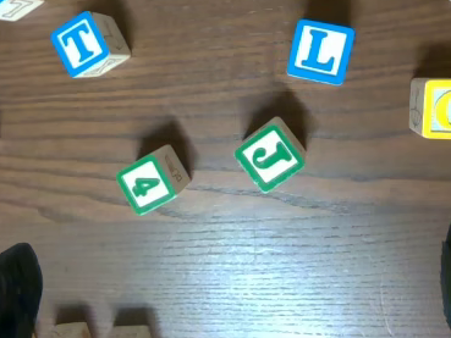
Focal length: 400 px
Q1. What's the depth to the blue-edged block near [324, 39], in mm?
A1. 207 mm, roughly.

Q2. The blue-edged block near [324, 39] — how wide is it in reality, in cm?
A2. My estimate is 3.0 cm.

